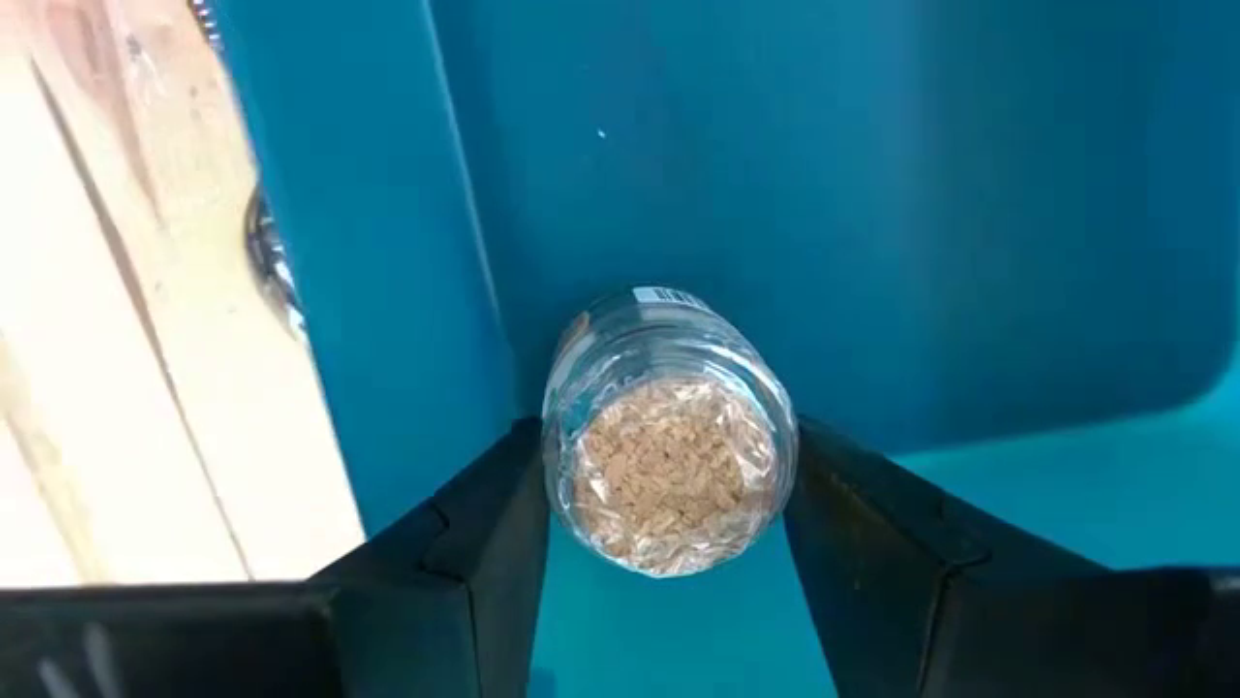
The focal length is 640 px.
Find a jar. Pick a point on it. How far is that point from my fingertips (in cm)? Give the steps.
Where the fingertips would meet: pixel (679, 454), depth ~ 10.9 cm
Jar: pixel (669, 417), depth ~ 8.6 cm
Forward = object depth - fingertip depth = 8.6 - 10.9 = -2.3 cm
Right of the fingertips ~ -0.4 cm
Down from the fingertips ~ -0.9 cm
Distance = sqrt(forward**2 + right**2 + down**2) = sqrt((-2.3)**2 + (-0.4)**2 + (-0.9)**2) = 2.5 cm
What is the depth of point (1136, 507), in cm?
12.2
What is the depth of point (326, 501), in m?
0.16
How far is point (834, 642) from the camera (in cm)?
8.4
